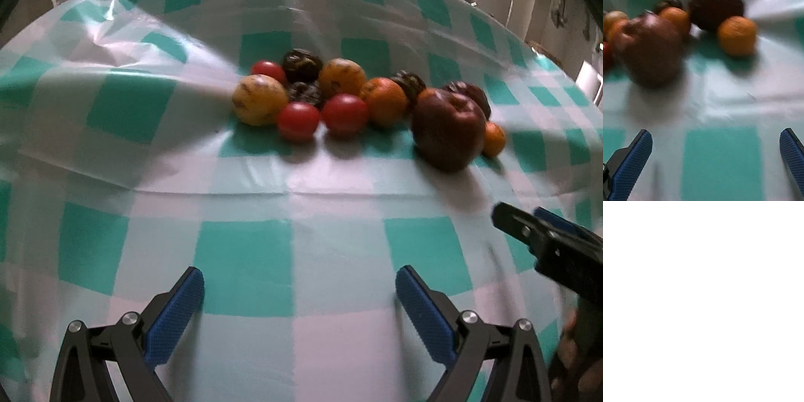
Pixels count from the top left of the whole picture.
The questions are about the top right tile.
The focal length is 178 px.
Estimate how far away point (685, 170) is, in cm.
11.5
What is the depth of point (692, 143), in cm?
12.8
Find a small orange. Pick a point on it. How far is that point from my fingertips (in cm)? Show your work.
Where the fingertips would meet: pixel (718, 133), depth ~ 12.9 cm
Small orange: pixel (737, 36), depth ~ 15.4 cm
Forward = object depth - fingertip depth = 15.4 - 12.9 = 2.5 cm
Right of the fingertips ~ 1.8 cm
Down from the fingertips ~ -7.9 cm
Distance = sqrt(forward**2 + right**2 + down**2) = sqrt(2.5**2 + 1.8**2 + (-7.9)**2) = 8.5 cm
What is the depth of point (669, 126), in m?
0.139
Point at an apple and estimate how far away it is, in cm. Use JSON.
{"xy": [649, 50], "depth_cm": 13.5}
